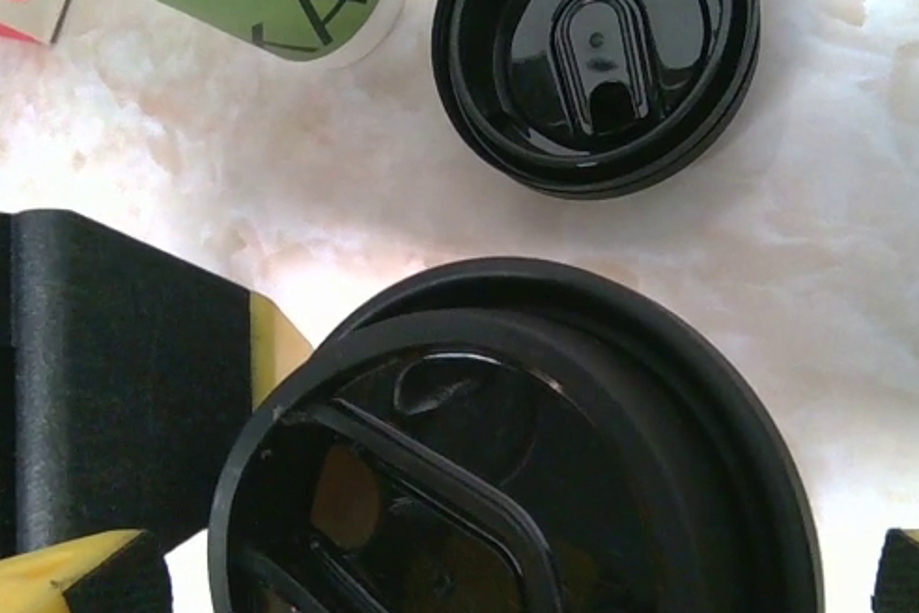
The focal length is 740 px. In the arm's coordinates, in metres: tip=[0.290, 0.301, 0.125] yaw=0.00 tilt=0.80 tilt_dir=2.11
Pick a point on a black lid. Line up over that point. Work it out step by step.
Black lid: pixel (596, 34)
Where the gripper would land: (723, 505)
Gap right in the image ~ -0.023 m
Gap up in the image ~ 0.130 m
Image right, in the arm's axes = (cos(yaw), sin(yaw)) = (cos(0.00), sin(0.00)) = (1.000, 0.000)
Image up, in the arm's axes = (-sin(yaw), cos(yaw)) = (0.000, 1.000)
Move = gap right * image right + gap up * image up = -0.023 * (1.000, 0.000) + 0.130 * (0.000, 1.000) = (-0.023, 0.130) m
Goal = tip + move = (0.290, 0.301) + (-0.023, 0.130) = (0.267, 0.431) m
Distance to move = sqrt((-0.023)**2 + 0.130**2) = 0.132 m
Lined up already (within 0.02 m)? 0.132 >= 0.02, so no
